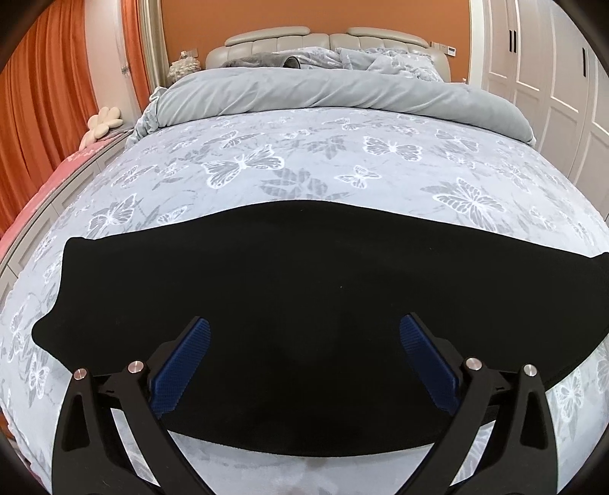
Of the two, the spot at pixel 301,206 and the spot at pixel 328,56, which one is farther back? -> The spot at pixel 328,56
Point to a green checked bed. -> No green checked bed visible
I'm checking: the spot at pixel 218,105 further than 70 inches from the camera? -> No
